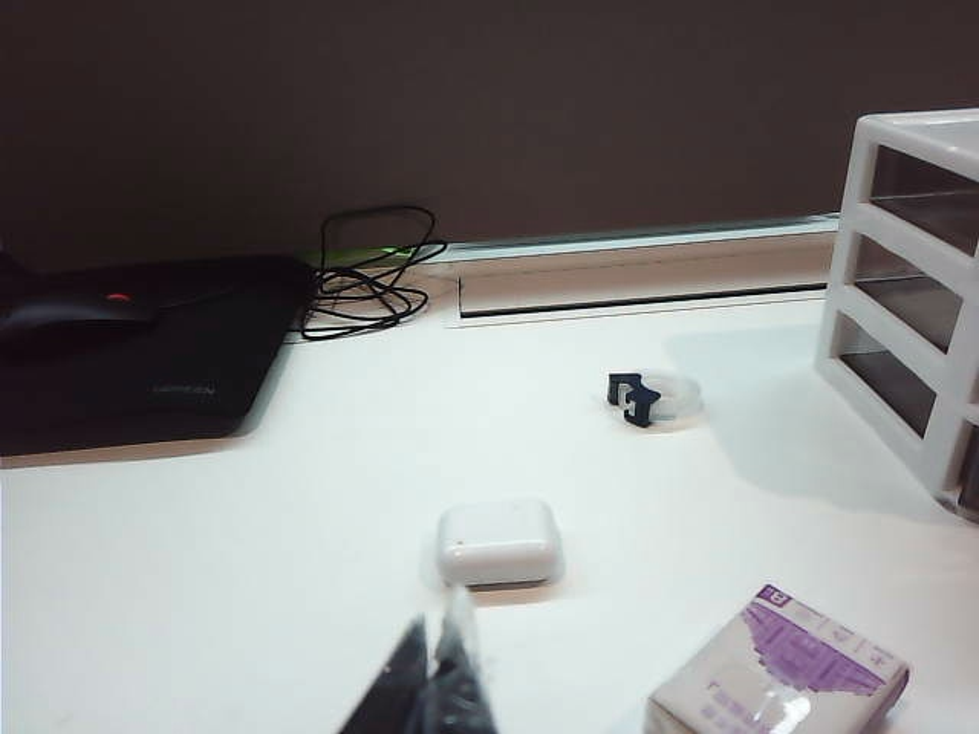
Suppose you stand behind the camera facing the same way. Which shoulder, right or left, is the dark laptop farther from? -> right
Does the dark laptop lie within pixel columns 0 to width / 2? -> yes
